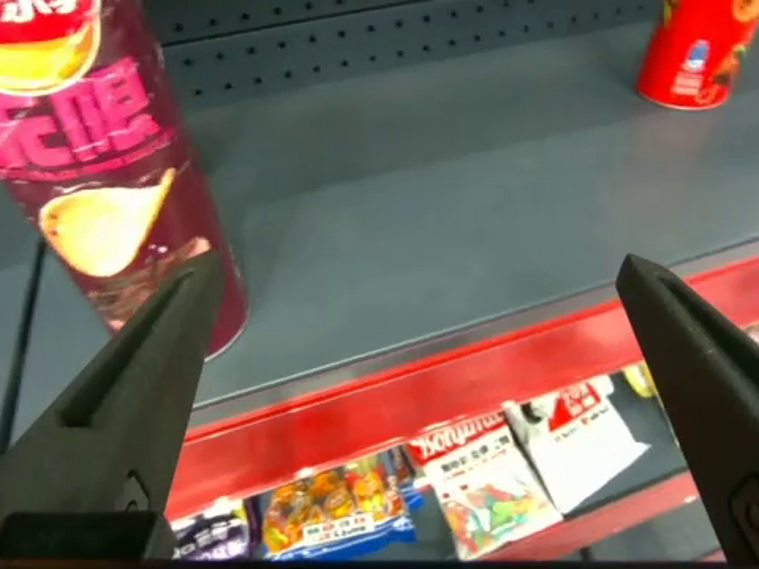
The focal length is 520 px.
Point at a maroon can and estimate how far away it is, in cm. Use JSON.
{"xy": [101, 174], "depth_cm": 17.2}
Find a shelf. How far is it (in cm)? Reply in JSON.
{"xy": [483, 190], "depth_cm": 33.0}
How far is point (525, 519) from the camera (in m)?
0.586
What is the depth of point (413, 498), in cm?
60.7
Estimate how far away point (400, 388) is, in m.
0.239
